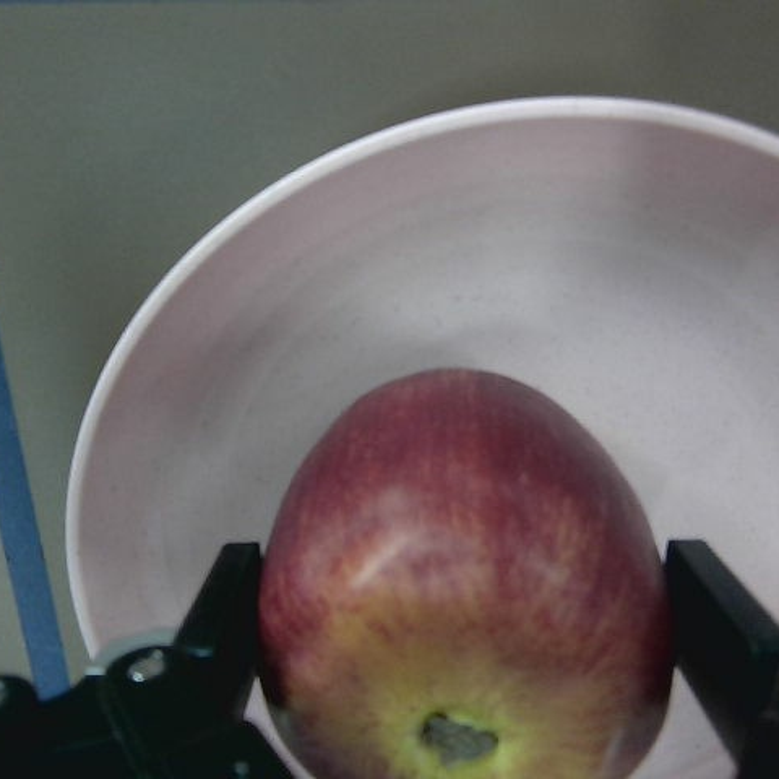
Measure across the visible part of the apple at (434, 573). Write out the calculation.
Actual size ≈ 6.3 cm
Edge pixels: (263, 573), (661, 573)
Size in the image = 661 - 263 = 398 px
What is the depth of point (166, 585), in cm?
16.7
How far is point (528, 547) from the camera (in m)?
0.106
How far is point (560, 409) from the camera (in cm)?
14.5
